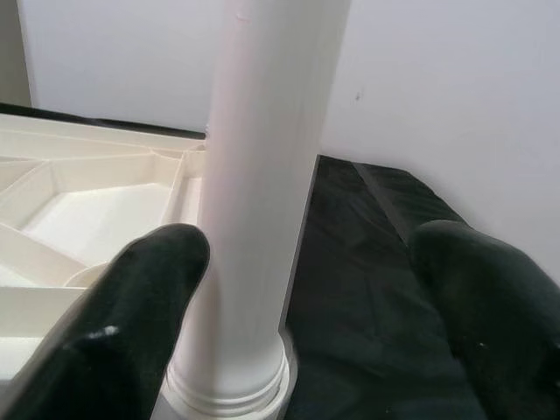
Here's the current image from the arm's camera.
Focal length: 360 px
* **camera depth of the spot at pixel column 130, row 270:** 6.9 centimetres
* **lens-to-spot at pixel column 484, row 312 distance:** 6.8 centimetres
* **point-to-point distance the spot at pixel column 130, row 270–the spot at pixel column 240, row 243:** 4.4 centimetres
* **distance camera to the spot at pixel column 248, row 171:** 10.3 centimetres
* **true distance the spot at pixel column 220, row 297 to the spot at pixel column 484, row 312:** 7.5 centimetres
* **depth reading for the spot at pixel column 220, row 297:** 11.5 centimetres
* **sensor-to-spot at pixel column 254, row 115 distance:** 9.9 centimetres
